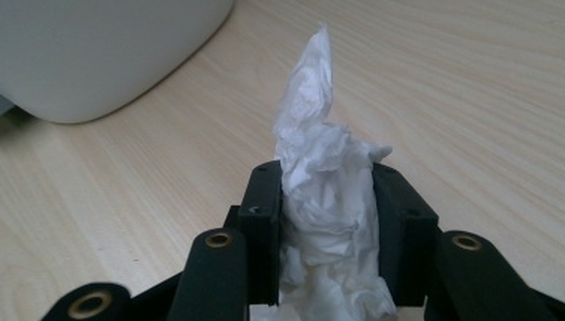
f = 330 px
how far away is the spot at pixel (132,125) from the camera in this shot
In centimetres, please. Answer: I'd estimate 20.5 cm.
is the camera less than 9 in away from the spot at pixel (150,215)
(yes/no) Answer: yes
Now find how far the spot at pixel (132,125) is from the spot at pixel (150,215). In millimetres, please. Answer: Estimated: 67 mm.
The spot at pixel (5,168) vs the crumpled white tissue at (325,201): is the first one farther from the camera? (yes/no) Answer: yes
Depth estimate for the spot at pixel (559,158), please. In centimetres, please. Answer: 15.1 cm.
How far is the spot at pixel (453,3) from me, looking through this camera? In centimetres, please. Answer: About 21.9 cm.
